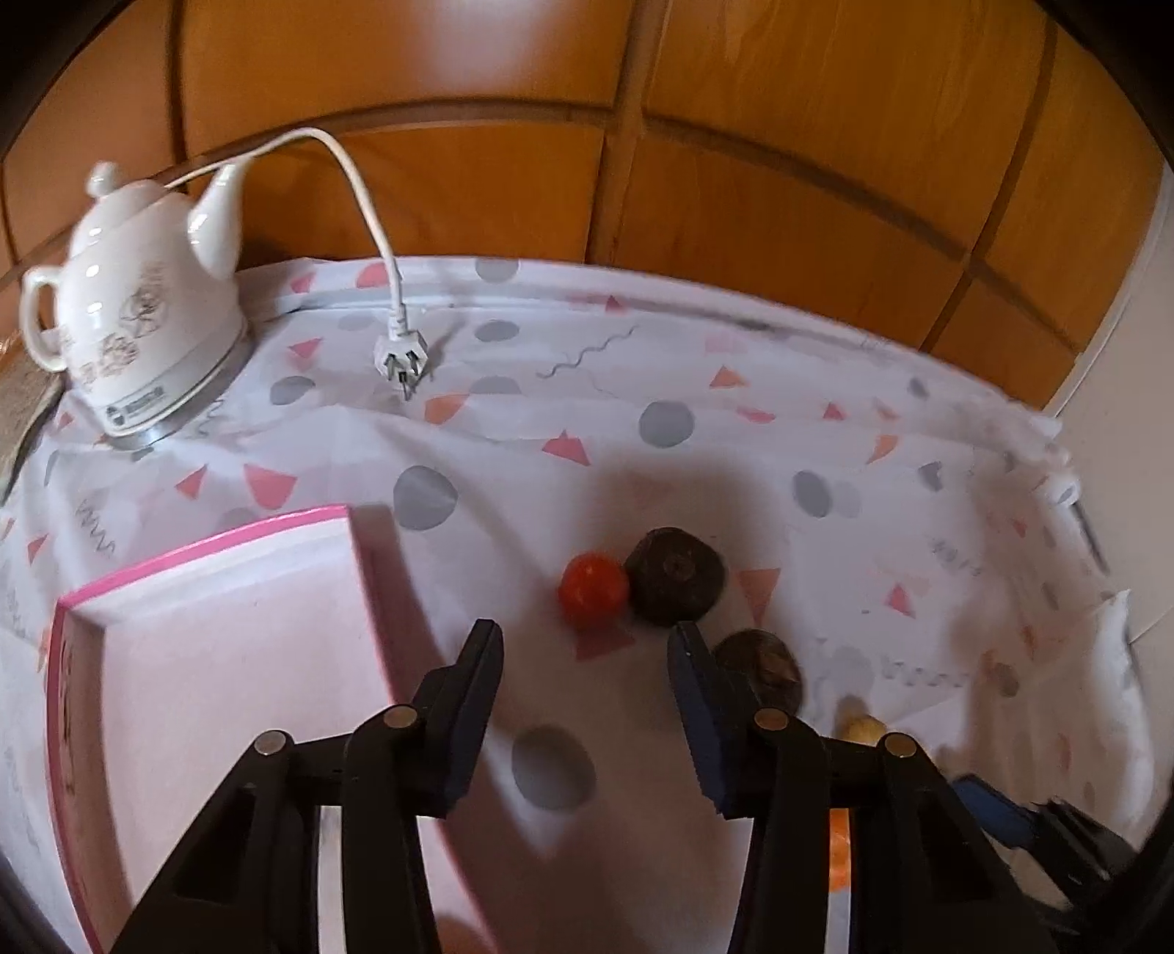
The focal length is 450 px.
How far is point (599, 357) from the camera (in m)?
0.280
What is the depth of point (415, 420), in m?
0.203
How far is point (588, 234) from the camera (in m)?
0.309
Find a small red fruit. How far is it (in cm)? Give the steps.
Pixel: (593, 589)
Opposite edges: (580, 554), (606, 630)
Span in pixels = √((606 − 580)² + (630 − 554)²) = 80 px
True span ≈ 3.1 cm
Depth = focal length × true span / span in pixels = 450 × 3.1 / 80 = 17.4 cm
